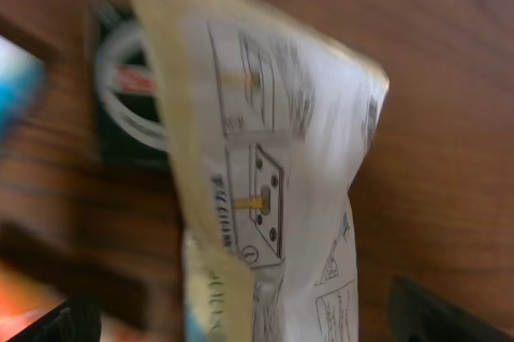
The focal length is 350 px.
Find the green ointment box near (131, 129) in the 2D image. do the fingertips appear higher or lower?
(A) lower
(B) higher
A

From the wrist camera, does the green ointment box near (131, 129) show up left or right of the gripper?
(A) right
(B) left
B

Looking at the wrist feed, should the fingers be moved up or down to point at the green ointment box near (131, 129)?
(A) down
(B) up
B

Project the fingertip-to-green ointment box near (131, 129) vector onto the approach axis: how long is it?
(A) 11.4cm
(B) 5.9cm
B

